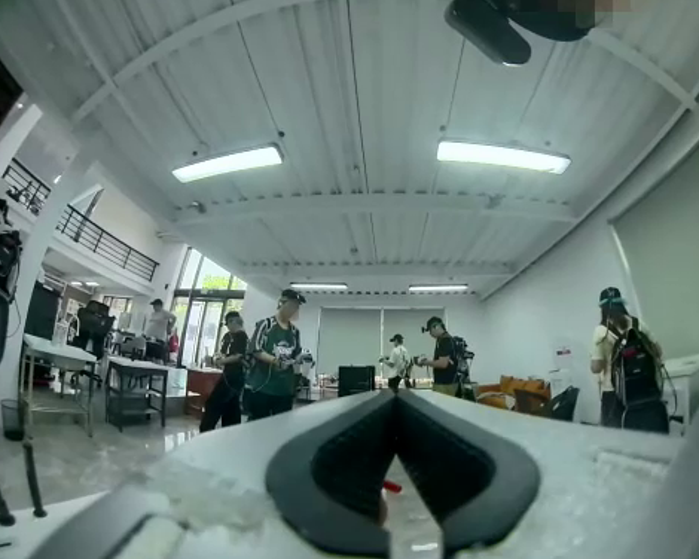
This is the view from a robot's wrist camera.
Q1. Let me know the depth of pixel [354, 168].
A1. 6.8 feet

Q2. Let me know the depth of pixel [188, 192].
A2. 8.3 feet

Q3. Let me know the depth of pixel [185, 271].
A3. 18.9 feet

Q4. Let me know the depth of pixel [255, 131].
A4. 5.7 feet

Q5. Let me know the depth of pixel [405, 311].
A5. 16.2 feet

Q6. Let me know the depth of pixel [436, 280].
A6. 13.6 feet

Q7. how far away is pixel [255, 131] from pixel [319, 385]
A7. 16.6 feet

